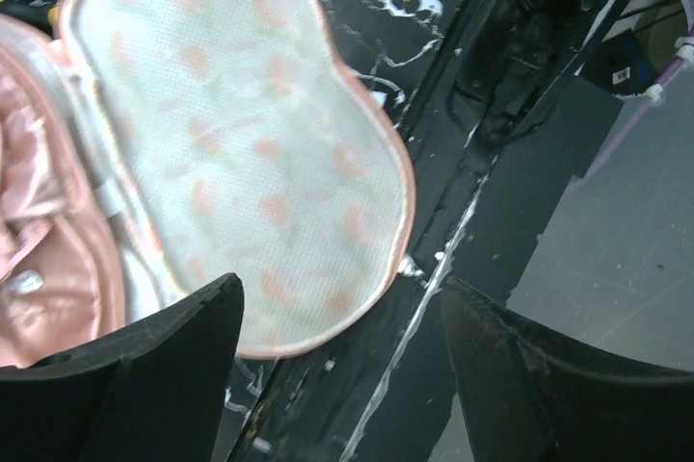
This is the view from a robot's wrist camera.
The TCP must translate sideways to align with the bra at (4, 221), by 216 mm to the left.
